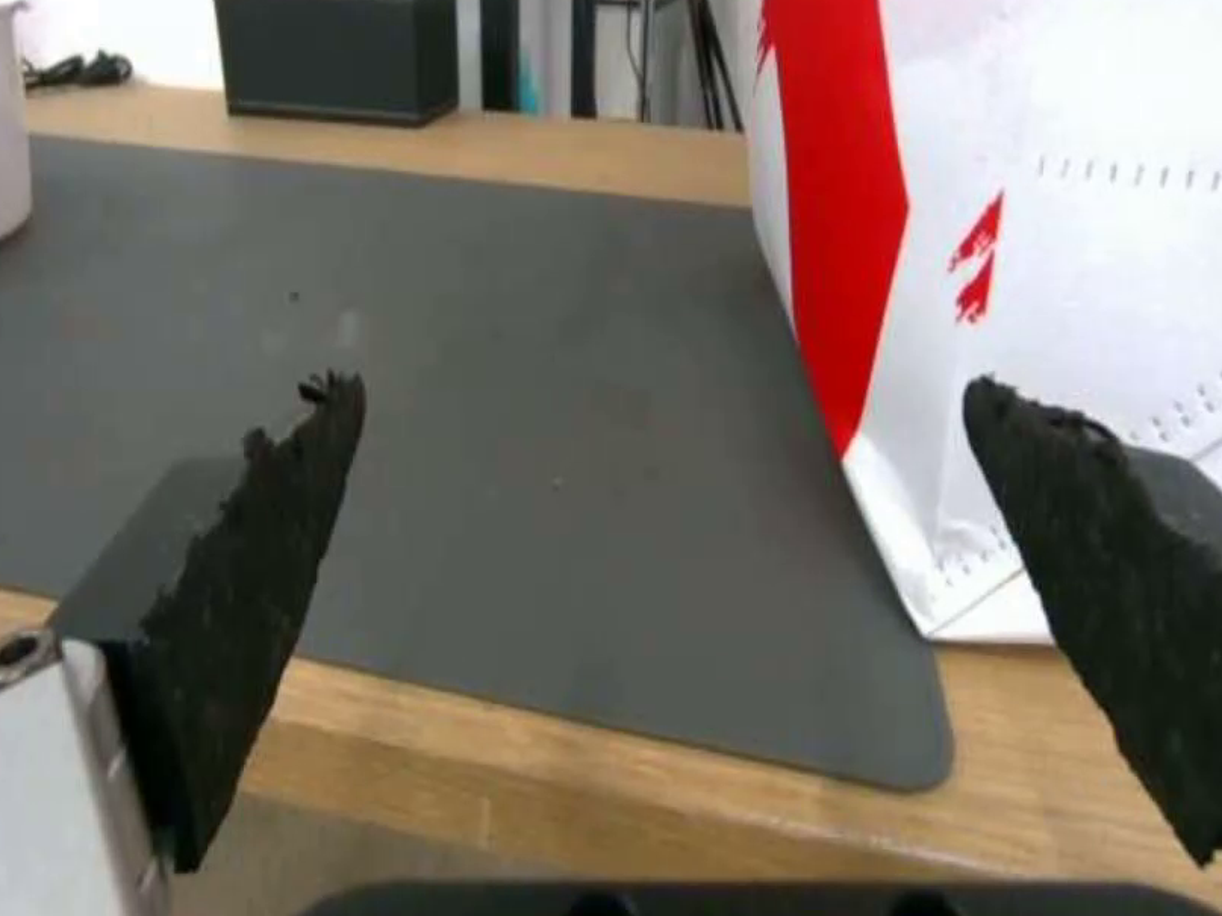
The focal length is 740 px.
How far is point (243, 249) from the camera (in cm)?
43.9
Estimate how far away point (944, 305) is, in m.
0.189
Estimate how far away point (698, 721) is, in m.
0.196
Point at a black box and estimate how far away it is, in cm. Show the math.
Location: (312, 47)
Endpoints: (220, 45), (456, 56)
Size in pixels = √((456 − 220)² + (56 − 45)²) = 236 px
Physical size ≈ 22.8 cm
Depth = focal length × physical size / size in pixels = 740 × 22.8 / 236 = 71.5 cm
